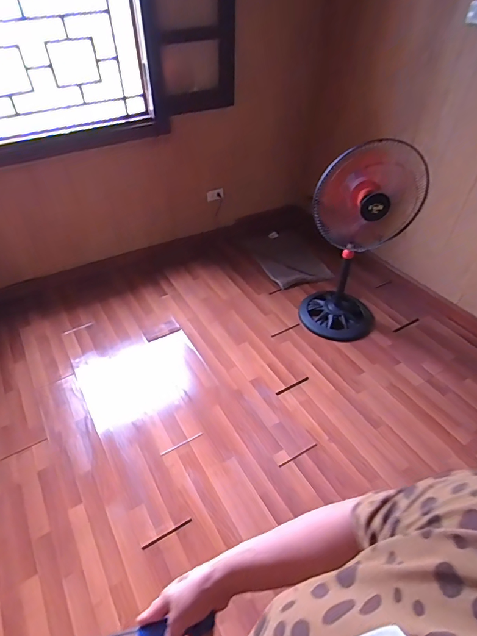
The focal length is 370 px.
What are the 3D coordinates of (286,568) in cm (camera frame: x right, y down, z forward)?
(5.5, 29.0, 42.2)

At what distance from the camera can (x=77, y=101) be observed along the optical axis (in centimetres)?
182.3

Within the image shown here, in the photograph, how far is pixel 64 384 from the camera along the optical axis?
1711 millimetres

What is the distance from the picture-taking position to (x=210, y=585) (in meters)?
0.43

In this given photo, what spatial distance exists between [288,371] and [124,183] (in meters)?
1.56

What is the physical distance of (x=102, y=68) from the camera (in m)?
1.80

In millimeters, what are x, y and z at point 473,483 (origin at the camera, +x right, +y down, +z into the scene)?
(165, 117, 265)

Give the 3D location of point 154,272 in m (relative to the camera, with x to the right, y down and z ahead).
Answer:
(-0.546, -0.292, 2.384)

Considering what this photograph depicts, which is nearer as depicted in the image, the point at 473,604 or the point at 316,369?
the point at 473,604

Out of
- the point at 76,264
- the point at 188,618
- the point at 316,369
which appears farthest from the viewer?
the point at 76,264

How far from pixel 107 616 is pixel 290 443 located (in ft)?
2.80

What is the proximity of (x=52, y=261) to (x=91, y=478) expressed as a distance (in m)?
1.47

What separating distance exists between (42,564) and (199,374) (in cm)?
93.9

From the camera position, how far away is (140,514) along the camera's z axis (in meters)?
1.32

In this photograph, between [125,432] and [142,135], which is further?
[142,135]

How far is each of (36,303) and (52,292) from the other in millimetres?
120

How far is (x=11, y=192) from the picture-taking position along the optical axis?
1.99 meters

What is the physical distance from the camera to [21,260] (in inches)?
85.24

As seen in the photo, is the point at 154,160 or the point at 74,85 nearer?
the point at 74,85

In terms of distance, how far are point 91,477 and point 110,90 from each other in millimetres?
1825

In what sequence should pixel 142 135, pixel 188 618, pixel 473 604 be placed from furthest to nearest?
pixel 142 135 > pixel 188 618 > pixel 473 604

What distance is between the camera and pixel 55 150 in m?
2.01

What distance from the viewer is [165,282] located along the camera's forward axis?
91.03 inches
